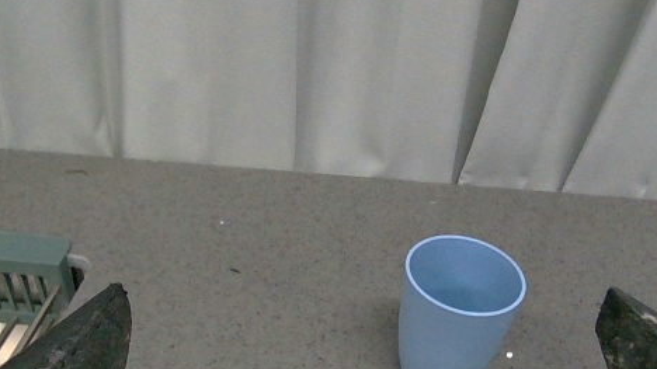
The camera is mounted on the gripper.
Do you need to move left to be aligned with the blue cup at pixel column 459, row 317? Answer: no
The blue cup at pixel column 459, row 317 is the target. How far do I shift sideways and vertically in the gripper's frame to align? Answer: right 8.4 cm, then down 16.3 cm
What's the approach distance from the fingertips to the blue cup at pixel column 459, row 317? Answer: 18.3 cm
